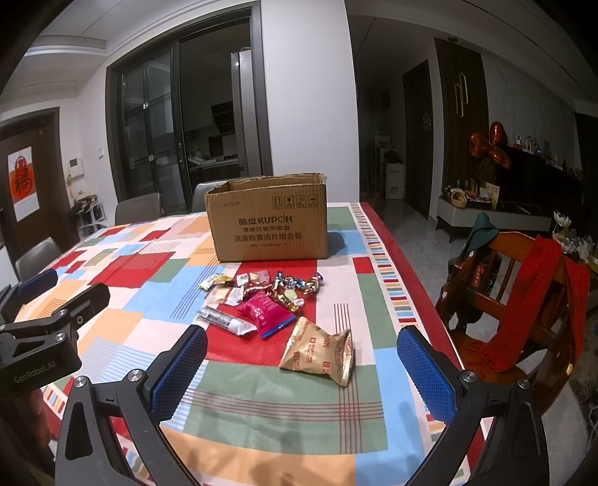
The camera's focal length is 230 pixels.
Which is the more distant of the silver packet at 224,320 and the tablecloth at 284,426?
Answer: the silver packet
Check: the cardboard box at 267,224 nearer than 90 centimeters to camera? True or false?
Answer: true
From the camera, how far is the pink packet at 262,310 in cm?
Answer: 30.2 centimeters
I want the one farther from the camera, the surface at 449,100 or the gold biscuit bag at 320,353.
Answer: the surface at 449,100
Distance between the tablecloth at 284,426 and the silver packet at 224,320 please
(in cm)
Answer: 16.9 centimeters
How far from the camera would you say the surface at 169,303 is in cm?
Answer: 35.7 centimeters
is the camera less than 77 centimeters away from the surface at 290,100
True or false?
Answer: false
